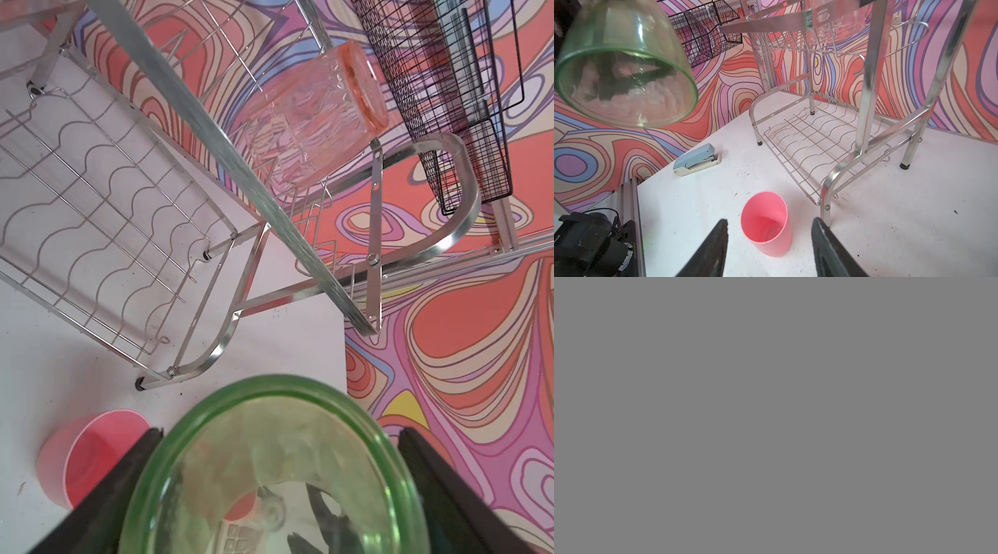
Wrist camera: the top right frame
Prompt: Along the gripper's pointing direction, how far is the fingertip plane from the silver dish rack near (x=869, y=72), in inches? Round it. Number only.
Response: 4

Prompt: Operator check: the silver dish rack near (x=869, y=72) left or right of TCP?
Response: right

